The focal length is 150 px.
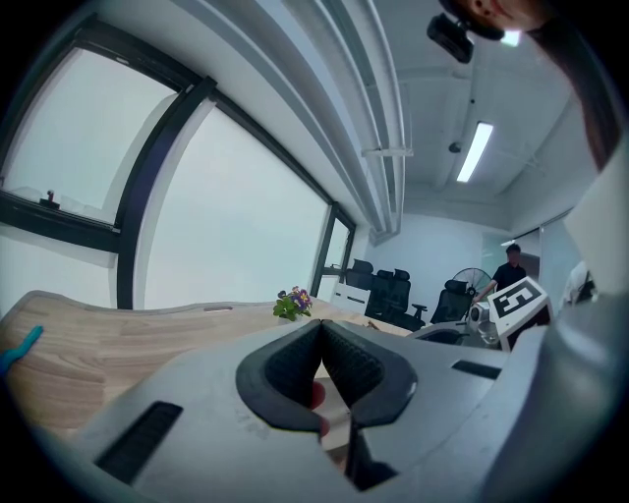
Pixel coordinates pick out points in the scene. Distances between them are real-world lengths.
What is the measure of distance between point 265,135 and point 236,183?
0.402m

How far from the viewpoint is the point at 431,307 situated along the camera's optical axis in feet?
8.129

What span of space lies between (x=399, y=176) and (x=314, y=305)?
1.426 metres

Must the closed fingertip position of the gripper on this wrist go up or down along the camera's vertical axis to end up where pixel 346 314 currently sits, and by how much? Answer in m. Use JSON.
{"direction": "down", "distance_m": 0.339}

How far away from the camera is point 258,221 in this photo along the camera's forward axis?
3.422 ft

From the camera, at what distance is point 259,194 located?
3.276 ft

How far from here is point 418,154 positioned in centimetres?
220.1

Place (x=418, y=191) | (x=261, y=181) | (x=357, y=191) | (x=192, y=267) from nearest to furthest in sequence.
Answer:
(x=192, y=267) < (x=261, y=181) < (x=357, y=191) < (x=418, y=191)

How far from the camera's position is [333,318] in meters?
0.735

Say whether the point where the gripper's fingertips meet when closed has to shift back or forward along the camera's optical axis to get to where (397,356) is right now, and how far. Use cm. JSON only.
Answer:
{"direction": "back", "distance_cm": 5.7}

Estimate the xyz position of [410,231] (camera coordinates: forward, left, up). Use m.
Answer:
(3.016, -2.107, 0.412)

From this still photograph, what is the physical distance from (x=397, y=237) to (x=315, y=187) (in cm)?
252.6

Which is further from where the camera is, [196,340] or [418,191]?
[418,191]

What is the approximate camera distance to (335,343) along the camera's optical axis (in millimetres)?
83

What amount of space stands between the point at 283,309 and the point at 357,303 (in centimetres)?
105.6

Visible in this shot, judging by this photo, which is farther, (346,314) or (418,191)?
(418,191)

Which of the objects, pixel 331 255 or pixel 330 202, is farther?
pixel 331 255

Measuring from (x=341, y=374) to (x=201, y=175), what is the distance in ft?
3.249

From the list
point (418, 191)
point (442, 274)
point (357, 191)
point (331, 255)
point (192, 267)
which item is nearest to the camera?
point (192, 267)

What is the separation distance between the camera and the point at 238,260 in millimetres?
953

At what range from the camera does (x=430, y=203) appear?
2868mm

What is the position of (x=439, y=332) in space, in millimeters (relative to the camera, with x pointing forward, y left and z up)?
(154, -170, -115)

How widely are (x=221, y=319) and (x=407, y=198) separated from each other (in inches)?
157.83

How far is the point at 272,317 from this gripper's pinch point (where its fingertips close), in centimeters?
56.4

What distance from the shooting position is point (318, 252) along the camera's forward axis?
1788 mm

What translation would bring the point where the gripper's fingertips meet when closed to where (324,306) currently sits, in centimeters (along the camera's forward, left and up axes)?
(81.7, -4.3, -31.5)

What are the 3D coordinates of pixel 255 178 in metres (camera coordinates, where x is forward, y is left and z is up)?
(0.937, 0.435, 0.501)
